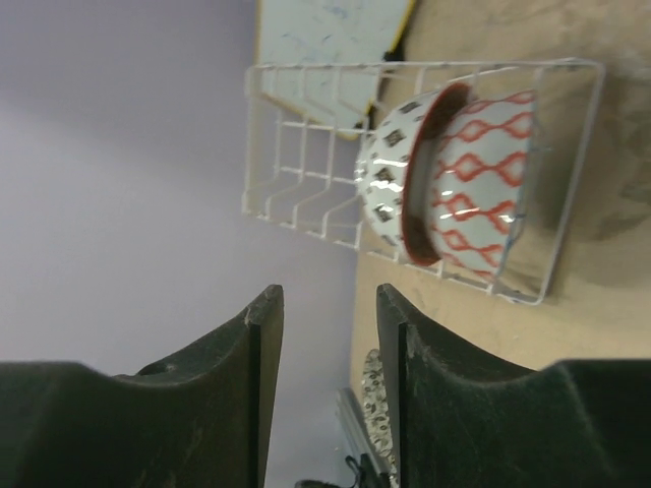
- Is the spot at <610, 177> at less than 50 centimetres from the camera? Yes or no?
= Yes.
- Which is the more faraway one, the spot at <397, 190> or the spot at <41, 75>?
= spot at <41, 75>
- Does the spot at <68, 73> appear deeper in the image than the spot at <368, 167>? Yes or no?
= Yes.
